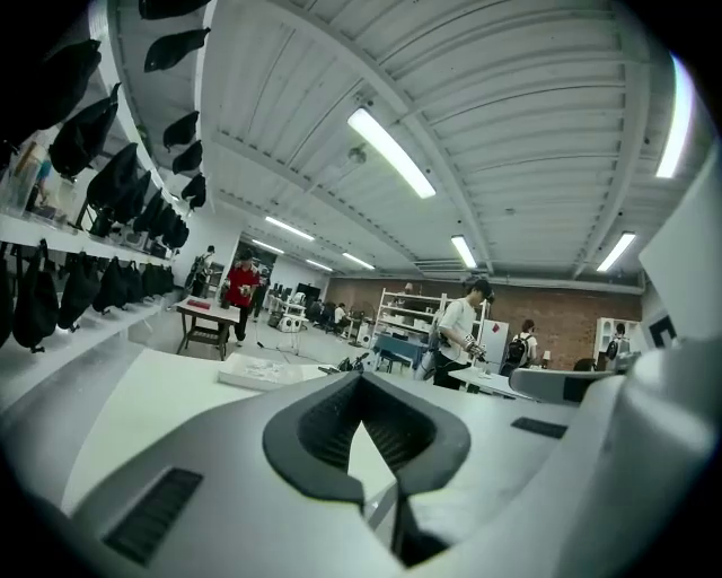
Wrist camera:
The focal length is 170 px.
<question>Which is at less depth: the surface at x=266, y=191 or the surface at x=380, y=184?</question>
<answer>The surface at x=380, y=184.</answer>
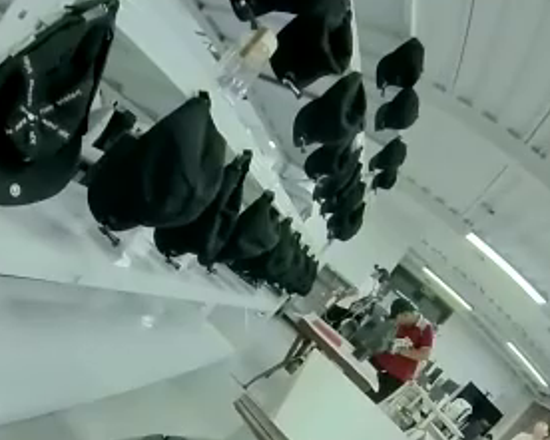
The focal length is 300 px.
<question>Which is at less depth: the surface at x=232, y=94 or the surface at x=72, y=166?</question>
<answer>The surface at x=72, y=166.</answer>
